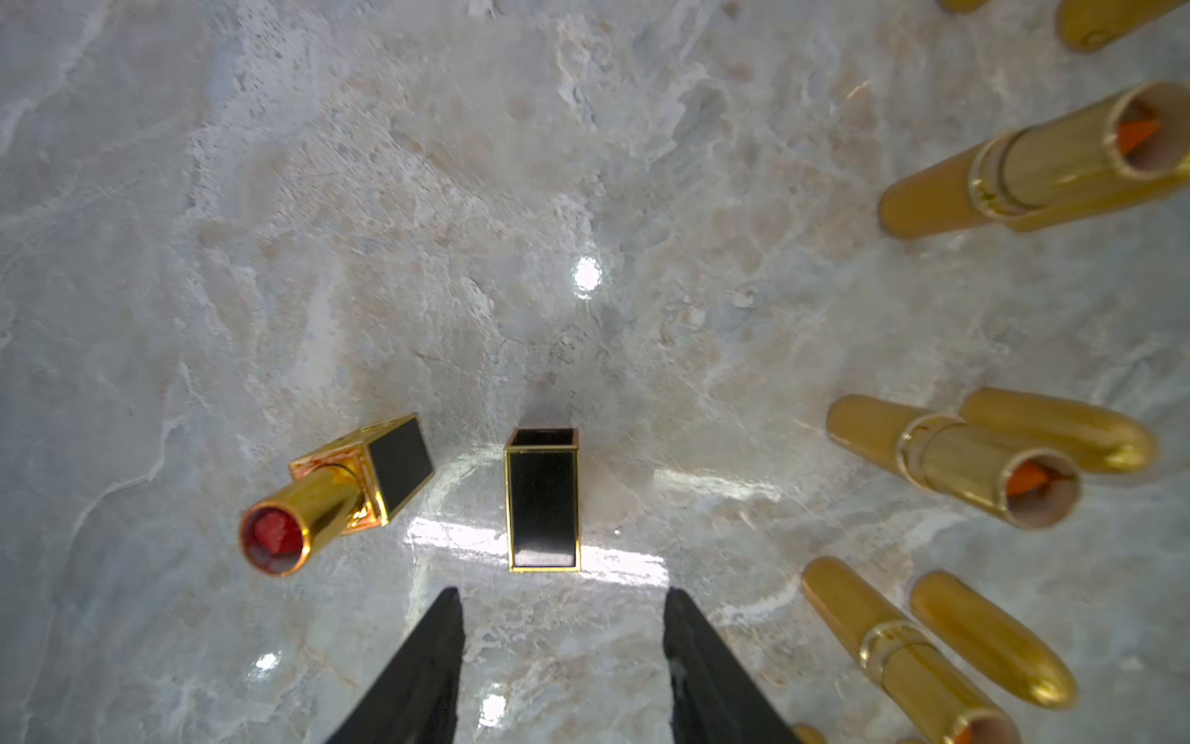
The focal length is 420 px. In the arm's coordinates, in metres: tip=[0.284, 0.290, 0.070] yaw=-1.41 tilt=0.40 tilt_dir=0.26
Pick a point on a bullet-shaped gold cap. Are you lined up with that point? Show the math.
Bullet-shaped gold cap: at (1056, 428)
Where the gripper would land: (576, 542)
Offset right in the image ≈ 0.134 m
Offset up in the image ≈ 0.036 m
Image right, in the arm's axes = (cos(yaw), sin(yaw)) = (cos(-1.41), sin(-1.41)) = (0.160, -0.987)
Image up, in the arm's axes = (-sin(yaw), cos(yaw)) = (0.987, 0.160)
Move = offset right * image right + offset up * image up = 0.134 * (0.160, -0.987) + 0.036 * (0.987, 0.160) = (0.057, -0.126) m
Target = tip + move = (0.284, 0.290) + (0.057, -0.126) = (0.341, 0.164) m
Distance to move = sqrt(0.057^2 + (-0.126)^2) = 0.138 m
Lined up (within 0.02 m)? 0.138 >= 0.02, so no
